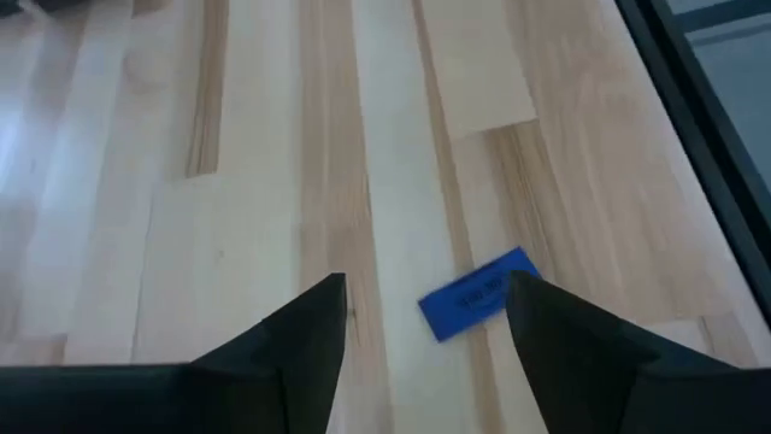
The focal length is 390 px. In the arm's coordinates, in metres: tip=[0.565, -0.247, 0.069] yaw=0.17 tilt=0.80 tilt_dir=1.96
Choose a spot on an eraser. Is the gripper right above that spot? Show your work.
Eraser: at (478, 295)
Spot straight below the gripper: (445, 323)
Error right in the picture ~ 0.015 m
Error up in the picture ~ 0.011 m
Picture right, in the arm's axes = (cos(yaw), sin(yaw)) = (cos(0.17), sin(0.17)) = (0.986, 0.169)
Picture up, in the arm's axes = (-sin(yaw), cos(yaw)) = (-0.169, 0.986)
Move = error right * picture right + error up * picture up = 0.015 * (0.986, 0.169) + 0.011 * (-0.169, 0.986) = (0.013, 0.013) m
Target = tip + move = (0.565, -0.247) + (0.013, 0.013) = (0.578, -0.234) m
Length of the move = sqrt(0.013**2 + 0.013**2) = 0.018 m
Lined up (within 0.02 m)? 0.018 < 0.02, so yes
